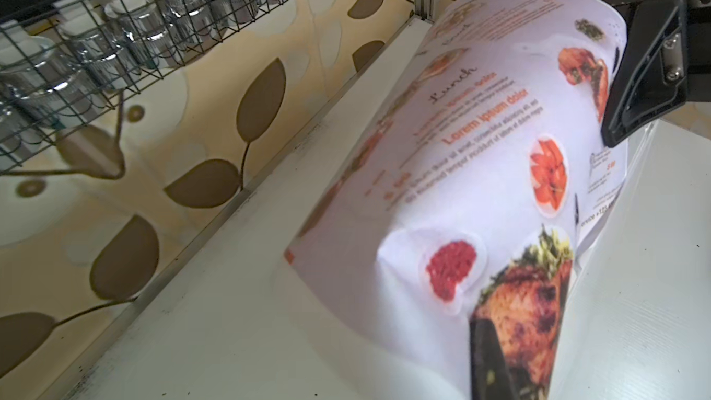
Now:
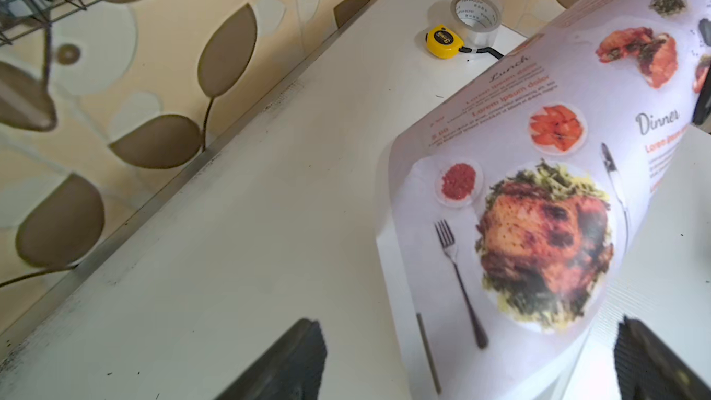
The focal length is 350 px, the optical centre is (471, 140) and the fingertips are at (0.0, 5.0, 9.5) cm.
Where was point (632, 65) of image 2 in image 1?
[589, 93]
